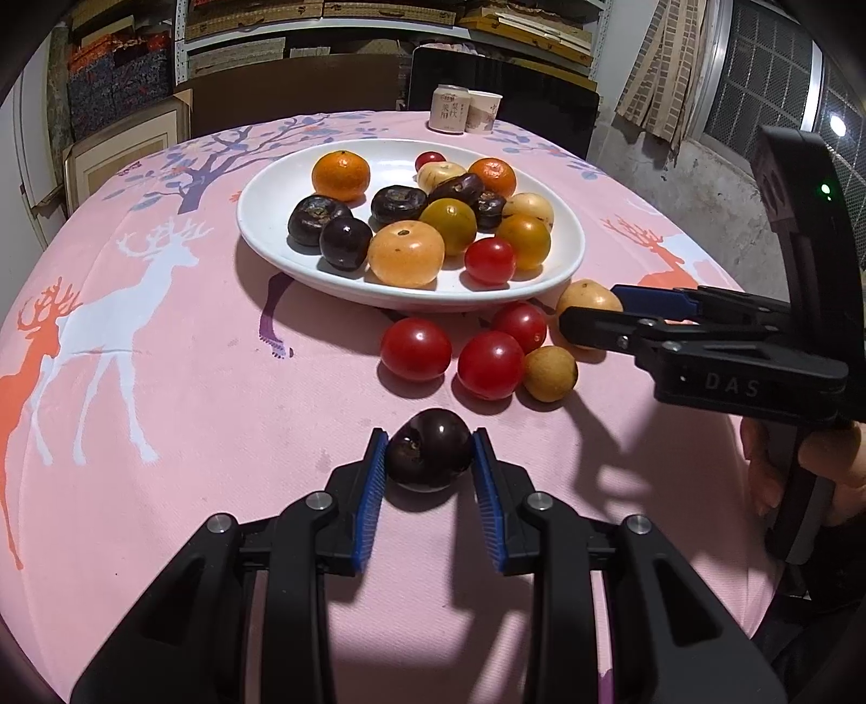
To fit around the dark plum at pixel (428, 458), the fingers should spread 3.1 cm.
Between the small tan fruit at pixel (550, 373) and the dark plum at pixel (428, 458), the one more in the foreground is the dark plum.
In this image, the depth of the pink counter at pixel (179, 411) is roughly 12.3 cm.
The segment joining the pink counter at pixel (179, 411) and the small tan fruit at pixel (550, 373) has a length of 17.5 cm.
